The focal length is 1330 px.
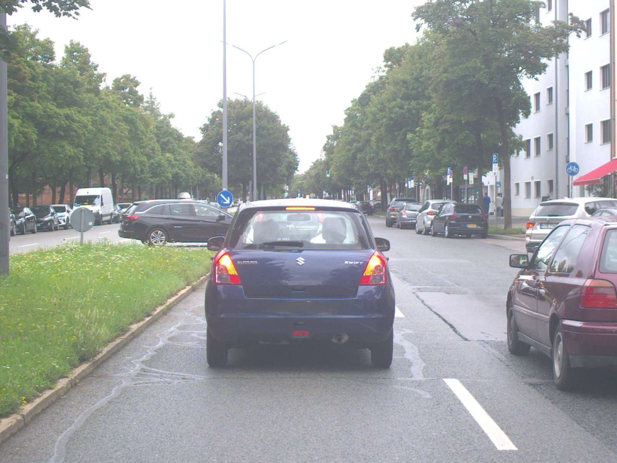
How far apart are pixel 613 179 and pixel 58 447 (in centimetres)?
5632

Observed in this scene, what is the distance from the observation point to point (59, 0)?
44.1 feet

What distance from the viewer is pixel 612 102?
232 ft

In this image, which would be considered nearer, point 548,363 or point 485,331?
point 548,363

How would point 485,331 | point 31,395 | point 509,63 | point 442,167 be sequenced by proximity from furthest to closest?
point 442,167, point 509,63, point 485,331, point 31,395

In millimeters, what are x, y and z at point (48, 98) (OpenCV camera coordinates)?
(-14170, -7158, 72282)

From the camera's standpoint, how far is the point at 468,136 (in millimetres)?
60174

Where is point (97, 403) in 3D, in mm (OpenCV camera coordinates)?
(-1573, 1275, 9909)

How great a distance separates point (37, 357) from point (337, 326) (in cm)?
250

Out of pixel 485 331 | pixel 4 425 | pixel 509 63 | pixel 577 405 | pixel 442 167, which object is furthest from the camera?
pixel 442 167

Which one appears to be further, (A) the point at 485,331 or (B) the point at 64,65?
(B) the point at 64,65

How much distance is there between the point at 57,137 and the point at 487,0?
3288cm

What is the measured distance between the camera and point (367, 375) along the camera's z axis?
37.5 feet

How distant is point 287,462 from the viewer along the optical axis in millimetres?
7756

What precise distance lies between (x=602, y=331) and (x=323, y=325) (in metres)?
2.61

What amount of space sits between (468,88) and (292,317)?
4338 centimetres

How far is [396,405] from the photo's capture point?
10072 mm

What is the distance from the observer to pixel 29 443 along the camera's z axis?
8199 millimetres

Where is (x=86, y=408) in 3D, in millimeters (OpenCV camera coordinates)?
(-1610, 1272, 9622)

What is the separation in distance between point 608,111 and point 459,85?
65.6 feet

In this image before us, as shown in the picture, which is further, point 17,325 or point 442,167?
point 442,167

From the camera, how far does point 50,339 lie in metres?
11.8

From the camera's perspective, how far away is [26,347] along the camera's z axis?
11.3 meters
